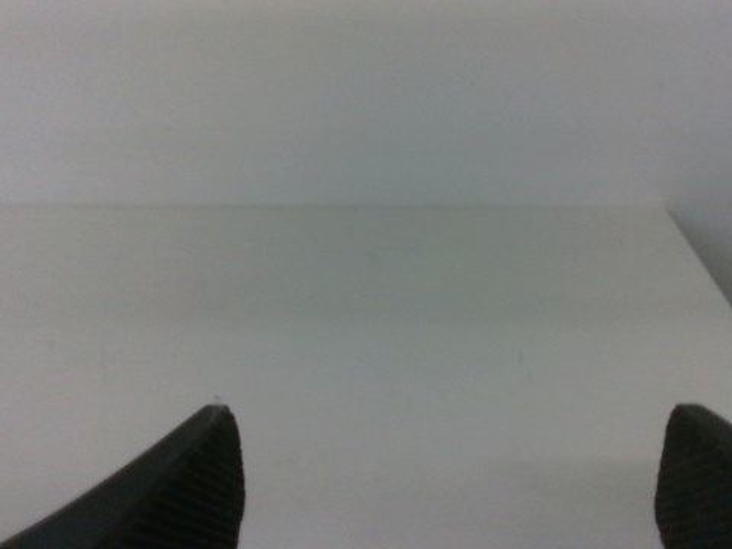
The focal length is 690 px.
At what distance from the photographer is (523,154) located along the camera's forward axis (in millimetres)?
609

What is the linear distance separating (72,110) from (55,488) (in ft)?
1.235

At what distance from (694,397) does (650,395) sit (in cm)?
2.6

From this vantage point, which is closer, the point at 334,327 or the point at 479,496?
the point at 479,496

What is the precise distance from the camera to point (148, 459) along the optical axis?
0.317 feet

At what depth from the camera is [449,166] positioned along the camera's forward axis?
2.035ft

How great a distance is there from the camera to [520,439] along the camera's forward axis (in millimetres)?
368

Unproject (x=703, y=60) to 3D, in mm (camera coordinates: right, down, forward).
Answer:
(279, -177, 558)

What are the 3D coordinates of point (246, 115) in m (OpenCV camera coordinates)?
(-0.104, -0.139, 0.609)

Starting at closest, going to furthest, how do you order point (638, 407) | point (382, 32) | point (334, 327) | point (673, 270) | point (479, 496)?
point (479, 496) < point (638, 407) < point (334, 327) < point (673, 270) < point (382, 32)

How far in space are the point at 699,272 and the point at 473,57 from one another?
25.0 centimetres

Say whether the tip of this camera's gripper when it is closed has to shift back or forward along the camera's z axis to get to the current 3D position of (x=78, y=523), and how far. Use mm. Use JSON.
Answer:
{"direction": "back", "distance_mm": 37}

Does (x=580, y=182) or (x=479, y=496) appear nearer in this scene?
(x=479, y=496)

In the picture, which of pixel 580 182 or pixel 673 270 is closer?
pixel 673 270

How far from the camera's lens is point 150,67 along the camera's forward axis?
23.35 inches

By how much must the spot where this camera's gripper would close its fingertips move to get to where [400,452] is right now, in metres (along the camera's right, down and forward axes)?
(0.004, 0.062, 0.246)

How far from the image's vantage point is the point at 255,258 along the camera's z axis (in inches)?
22.36

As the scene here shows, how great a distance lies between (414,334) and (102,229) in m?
0.325

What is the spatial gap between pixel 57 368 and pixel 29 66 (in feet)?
0.964

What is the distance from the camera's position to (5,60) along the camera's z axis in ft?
1.962

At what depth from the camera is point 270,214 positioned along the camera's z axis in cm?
64.1

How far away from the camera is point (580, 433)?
0.371 metres

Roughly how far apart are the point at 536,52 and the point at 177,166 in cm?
33.0

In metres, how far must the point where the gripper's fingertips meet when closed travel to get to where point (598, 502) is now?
0.245

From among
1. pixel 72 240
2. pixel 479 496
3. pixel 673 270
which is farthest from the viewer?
pixel 72 240

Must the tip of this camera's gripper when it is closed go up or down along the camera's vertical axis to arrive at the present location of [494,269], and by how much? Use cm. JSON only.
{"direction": "up", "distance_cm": 3.7}

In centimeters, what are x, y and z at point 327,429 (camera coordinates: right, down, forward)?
(-2.1, 8.6, 38.2)
